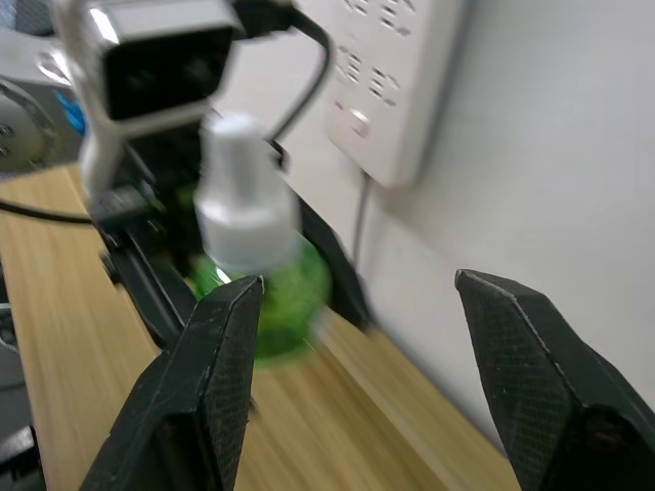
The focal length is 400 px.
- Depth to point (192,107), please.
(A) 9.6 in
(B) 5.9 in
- B
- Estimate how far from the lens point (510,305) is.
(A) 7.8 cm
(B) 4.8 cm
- A
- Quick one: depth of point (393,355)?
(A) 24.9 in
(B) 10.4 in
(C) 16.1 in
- C
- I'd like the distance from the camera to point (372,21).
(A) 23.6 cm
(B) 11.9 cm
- A
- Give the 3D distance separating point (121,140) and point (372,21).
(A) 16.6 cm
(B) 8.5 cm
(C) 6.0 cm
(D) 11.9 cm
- A
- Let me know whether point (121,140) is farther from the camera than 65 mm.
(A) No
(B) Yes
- B
